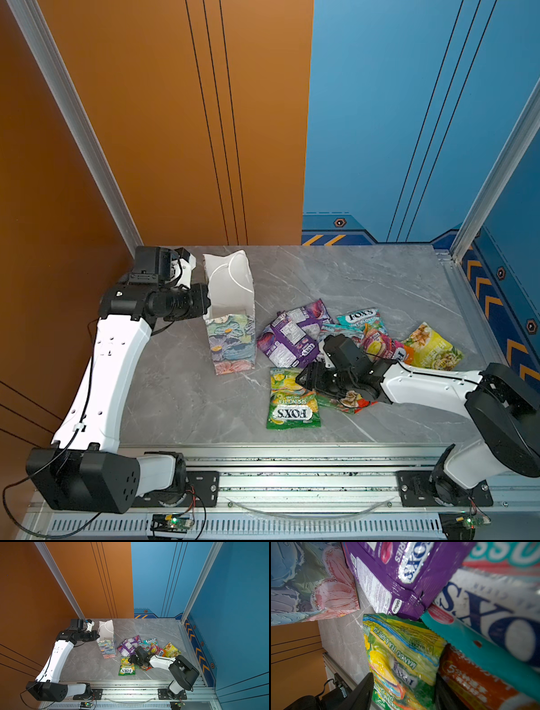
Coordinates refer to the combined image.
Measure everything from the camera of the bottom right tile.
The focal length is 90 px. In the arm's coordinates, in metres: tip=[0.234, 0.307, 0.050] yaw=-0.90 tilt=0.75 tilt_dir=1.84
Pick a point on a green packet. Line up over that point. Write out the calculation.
Green packet: pixel (402, 652)
Going straight down, the gripper lands at: (401, 677)
Offset right in the picture ≈ 0.005 m
Offset up in the picture ≈ 0.028 m
Picture right, in the arm's axes = (cos(yaw), sin(yaw)) = (cos(-0.90), sin(-0.90)) = (0.622, -0.783)
Picture up, in the arm's axes = (-sin(yaw), cos(yaw)) = (0.783, 0.622)
Move = offset right × picture right + offset up × picture up = 0.005 × (0.622, -0.783) + 0.028 × (0.783, 0.622) = (0.025, 0.014) m
Target = tip + move = (0.234, 0.307) + (0.025, 0.014) = (0.259, 0.321) m
Distance to move = √(0.025² + 0.014²) = 0.029 m
Lined up before the move (within 0.02 m)? 0.029 ≥ 0.02, so no
